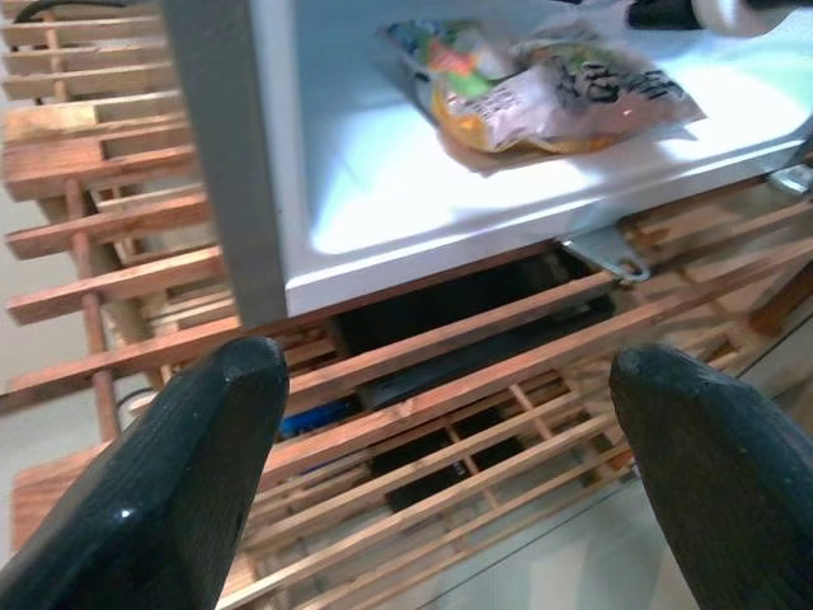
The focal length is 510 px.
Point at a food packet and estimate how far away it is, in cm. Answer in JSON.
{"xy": [546, 94], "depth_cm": 25.6}
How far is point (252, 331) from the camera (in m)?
0.23
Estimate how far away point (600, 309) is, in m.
0.29
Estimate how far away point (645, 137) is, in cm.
30.4
